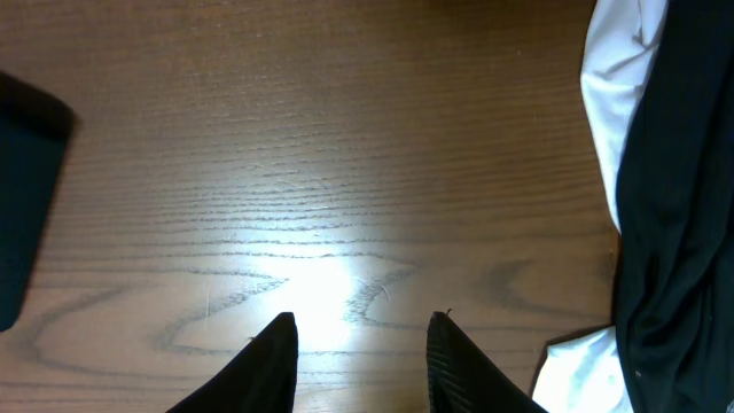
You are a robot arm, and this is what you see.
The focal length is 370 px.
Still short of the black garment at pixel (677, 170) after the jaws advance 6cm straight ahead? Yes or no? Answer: Yes
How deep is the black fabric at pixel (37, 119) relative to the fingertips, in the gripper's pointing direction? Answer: 137mm
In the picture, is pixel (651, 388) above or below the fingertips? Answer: Below
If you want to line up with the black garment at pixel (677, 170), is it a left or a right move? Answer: Right
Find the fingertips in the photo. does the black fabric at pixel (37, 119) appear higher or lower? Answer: Higher
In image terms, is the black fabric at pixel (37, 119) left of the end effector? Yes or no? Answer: Yes
